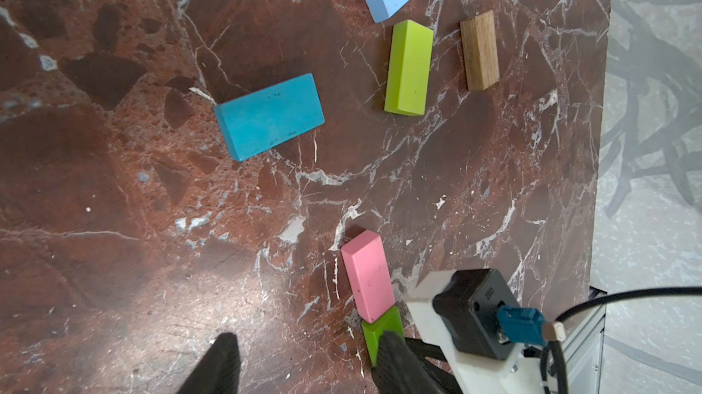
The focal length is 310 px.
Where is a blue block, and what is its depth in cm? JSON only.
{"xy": [278, 112], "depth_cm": 17.6}
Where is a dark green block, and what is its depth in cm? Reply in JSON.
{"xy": [390, 319], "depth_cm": 24.4}
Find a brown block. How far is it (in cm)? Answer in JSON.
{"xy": [479, 27], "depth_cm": 26.5}
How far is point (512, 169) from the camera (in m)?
0.353
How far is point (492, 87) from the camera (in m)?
0.312
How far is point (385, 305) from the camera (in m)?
0.240
